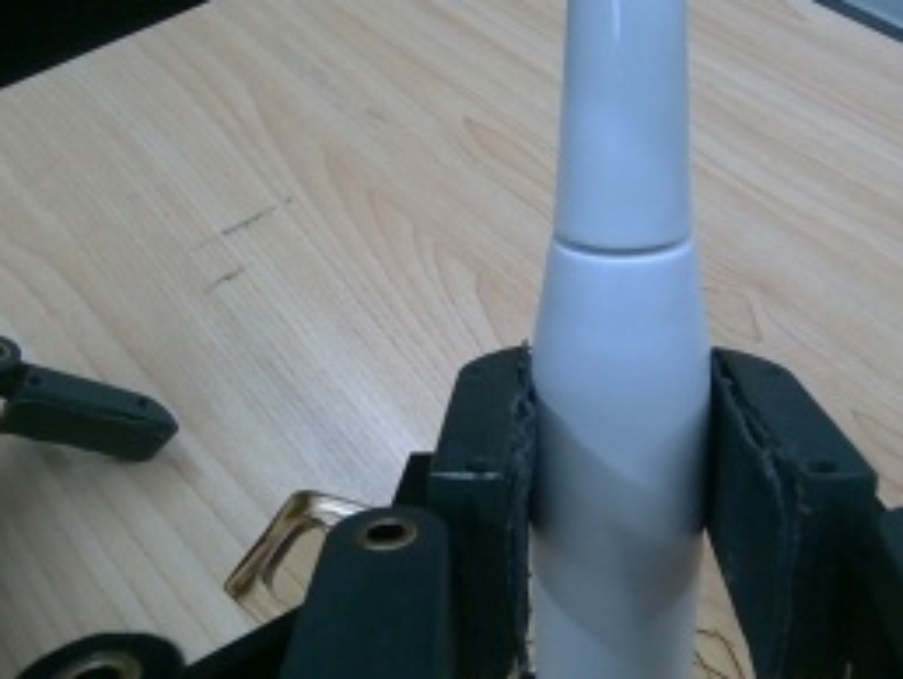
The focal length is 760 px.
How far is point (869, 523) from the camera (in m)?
0.072
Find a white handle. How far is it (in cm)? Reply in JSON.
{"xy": [621, 295], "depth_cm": 8.4}
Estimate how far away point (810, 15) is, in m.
0.363
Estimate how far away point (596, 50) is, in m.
0.080
